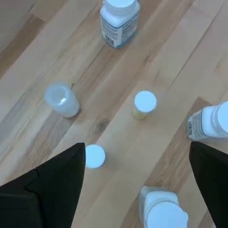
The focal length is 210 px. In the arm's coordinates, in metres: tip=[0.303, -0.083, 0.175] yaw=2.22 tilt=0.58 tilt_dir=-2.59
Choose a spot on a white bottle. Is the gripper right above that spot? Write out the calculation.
White bottle: at (163, 209)
Where the gripper would land: (118, 159)
Offset right in the image: about 0.038 m
Offset up in the image: about -0.049 m
Image right, in the arm's axes = (cos(yaw), sin(yaw)) = (cos(2.22), sin(2.22)) = (-0.605, 0.797)
Image up, in the arm's axes = (-sin(yaw), cos(yaw)) = (-0.797, -0.605)
Move = offset right * image right + offset up * image up = 0.038 * (-0.605, 0.797) + (-0.049) * (-0.797, -0.605) = (0.016, 0.060) m
Goal = tip + move = (0.303, -0.083) + (0.016, 0.060) = (0.319, -0.023) m
Length of the move = sqrt(0.016^2 + 0.060^2) = 0.062 m
Lined up (within 0.02 m)? 0.062 >= 0.02, so no
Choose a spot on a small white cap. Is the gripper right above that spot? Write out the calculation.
Small white cap: at (95, 157)
Where the gripper would land: (118, 159)
Offset right in the image: about -0.029 m
Offset up in the image: about 0.002 m
Image right, in the arm's axes = (cos(yaw), sin(yaw)) = (cos(2.22), sin(2.22)) = (-0.605, 0.797)
Image up, in the arm's axes = (-sin(yaw), cos(yaw)) = (-0.797, -0.605)
Move = offset right * image right + offset up * image up = -0.029 * (-0.605, 0.797) + 0.002 * (-0.797, -0.605) = (0.016, -0.024) m
Goal = tip + move = (0.303, -0.083) + (0.016, -0.024) = (0.319, -0.107) m
Length of the move = sqrt(0.016^2 + (-0.024)^2) = 0.029 m
Lined up (within 0.02 m)? 0.029 >= 0.02, so no
